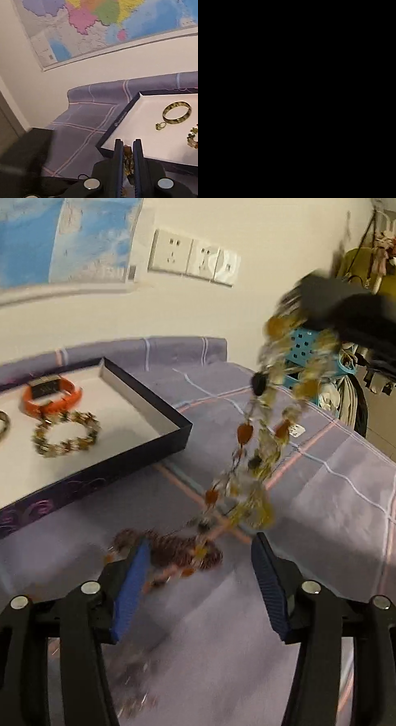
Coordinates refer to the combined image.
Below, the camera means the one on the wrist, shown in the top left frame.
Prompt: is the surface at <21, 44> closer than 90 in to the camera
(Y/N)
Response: Y

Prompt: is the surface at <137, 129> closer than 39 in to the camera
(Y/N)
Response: Y

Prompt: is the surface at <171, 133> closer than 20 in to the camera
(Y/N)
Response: Y

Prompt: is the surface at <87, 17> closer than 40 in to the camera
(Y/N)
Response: Y

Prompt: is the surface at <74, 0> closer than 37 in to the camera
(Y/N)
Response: Y

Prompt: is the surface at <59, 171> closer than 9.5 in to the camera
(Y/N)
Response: N

